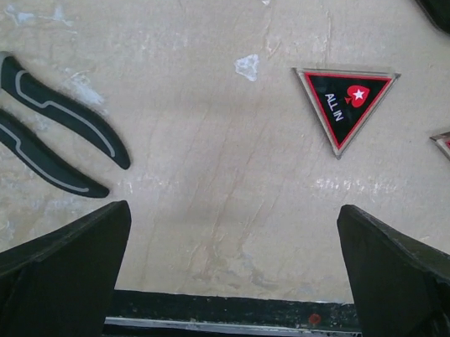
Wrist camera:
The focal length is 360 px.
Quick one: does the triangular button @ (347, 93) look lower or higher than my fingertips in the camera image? higher
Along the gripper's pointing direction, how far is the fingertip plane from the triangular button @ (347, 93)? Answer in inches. approx. 4.2 in
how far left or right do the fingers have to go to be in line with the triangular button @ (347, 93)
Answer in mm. right 71 mm
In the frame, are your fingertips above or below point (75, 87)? below
